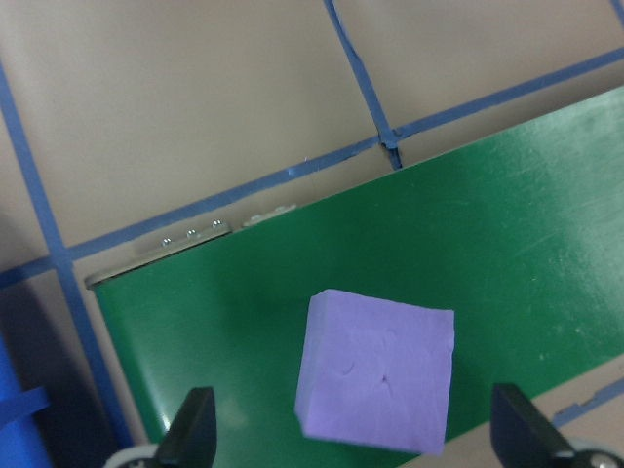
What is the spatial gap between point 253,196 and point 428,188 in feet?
0.43

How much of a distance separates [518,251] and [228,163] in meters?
0.21

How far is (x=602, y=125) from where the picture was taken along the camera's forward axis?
0.29 m

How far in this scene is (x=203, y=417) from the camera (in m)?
0.13

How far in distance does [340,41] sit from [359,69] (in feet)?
0.09

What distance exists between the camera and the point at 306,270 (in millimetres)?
257

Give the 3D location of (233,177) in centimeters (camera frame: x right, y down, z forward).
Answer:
(-6.2, -4.3, 34.1)

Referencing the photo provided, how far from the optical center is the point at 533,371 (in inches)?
10.64

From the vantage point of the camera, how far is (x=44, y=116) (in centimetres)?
33.2

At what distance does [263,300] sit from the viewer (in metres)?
0.25

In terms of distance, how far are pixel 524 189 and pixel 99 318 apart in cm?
29.3

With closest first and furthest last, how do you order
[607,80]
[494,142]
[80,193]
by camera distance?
[494,142], [80,193], [607,80]

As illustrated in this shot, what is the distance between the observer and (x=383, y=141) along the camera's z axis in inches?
13.98

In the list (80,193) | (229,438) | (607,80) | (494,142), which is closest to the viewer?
(229,438)

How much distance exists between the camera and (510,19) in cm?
38.1

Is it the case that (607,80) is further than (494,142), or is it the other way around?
(607,80)

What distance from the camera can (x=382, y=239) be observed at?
0.870ft

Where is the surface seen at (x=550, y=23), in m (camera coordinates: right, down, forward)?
(0.200, -0.180, 0.384)

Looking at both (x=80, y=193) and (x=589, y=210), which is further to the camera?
(x=80, y=193)

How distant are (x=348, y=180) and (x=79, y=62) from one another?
22.1 centimetres

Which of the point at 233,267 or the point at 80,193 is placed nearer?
the point at 233,267

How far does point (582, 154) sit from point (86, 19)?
367mm

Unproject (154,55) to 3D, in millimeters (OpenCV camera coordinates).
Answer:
(-123, -137, 344)
